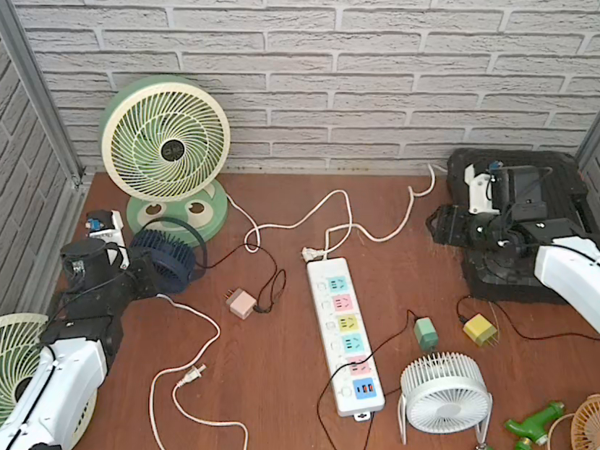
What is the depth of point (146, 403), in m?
0.874
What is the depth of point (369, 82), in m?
1.083
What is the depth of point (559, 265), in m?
0.610
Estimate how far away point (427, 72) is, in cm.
106.1
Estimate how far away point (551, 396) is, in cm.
89.6
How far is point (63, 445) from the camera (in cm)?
48.2
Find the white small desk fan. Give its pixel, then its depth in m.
(442, 393), 0.772 m
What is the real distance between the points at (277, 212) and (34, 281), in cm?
52.8
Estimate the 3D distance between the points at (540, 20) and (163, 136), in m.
0.728
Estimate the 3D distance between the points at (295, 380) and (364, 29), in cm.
65.8
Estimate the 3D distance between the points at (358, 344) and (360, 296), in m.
0.120
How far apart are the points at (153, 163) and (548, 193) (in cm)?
80.3
